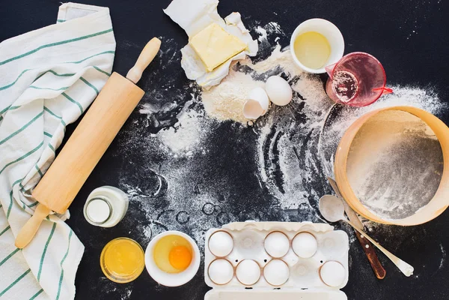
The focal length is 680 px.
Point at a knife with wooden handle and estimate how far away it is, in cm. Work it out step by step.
Location: (359, 236)
Edges: (329, 177), (383, 277)
Apparent span = sqrt((383 - 329)^2 + (277 - 177)^2) = 114 px
Physical span: about 19.8 cm
Distance = focal length * physical span / apparent span = 680 * 19.8 / 114 = 118.1 cm
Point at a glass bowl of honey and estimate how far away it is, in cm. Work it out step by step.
Location: (122, 260)
Edges: (108, 277), (136, 241)
Apparent span = sqrt((136 - 108)^2 + (277 - 241)^2) = 46 px
Physical span: about 7.9 cm
Distance = focal length * physical span / apparent span = 680 * 7.9 / 46 = 116.8 cm
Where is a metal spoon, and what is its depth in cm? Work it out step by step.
Location: (337, 214)
Edges: (320, 199), (411, 274)
Apparent span = sqrt((411 - 320)^2 + (274 - 199)^2) = 118 px
Physical span: about 20.5 cm
Distance = focal length * physical span / apparent span = 680 * 20.5 / 118 = 118.1 cm
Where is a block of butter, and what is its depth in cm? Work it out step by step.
Location: (215, 46)
Edges: (190, 44), (245, 47)
Apparent span = sqrt((245 - 190)^2 + (47 - 44)^2) = 55 px
Physical span: about 9.6 cm
Distance = focal length * physical span / apparent span = 680 * 9.6 / 55 = 118.7 cm
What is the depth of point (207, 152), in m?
1.190
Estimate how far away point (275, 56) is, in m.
1.195
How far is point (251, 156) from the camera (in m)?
1.194
